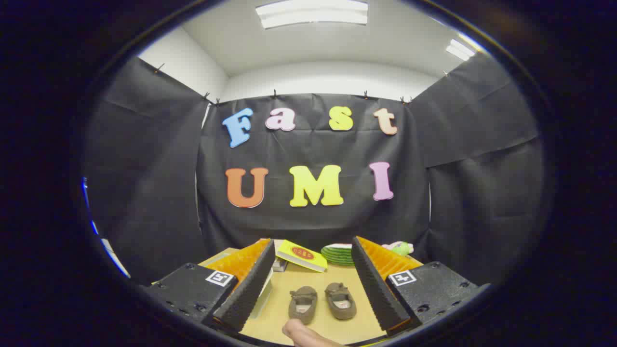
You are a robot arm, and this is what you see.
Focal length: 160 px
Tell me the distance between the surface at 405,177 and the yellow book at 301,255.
about 92.1 cm

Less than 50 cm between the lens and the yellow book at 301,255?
nope

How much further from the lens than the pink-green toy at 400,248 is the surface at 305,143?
about 49.7 cm

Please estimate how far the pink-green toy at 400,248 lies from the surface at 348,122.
about 102.5 cm

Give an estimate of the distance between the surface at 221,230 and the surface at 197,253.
about 30.6 cm

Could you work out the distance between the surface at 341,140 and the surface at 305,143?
about 26.0 cm

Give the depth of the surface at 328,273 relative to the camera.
about 63.6 cm

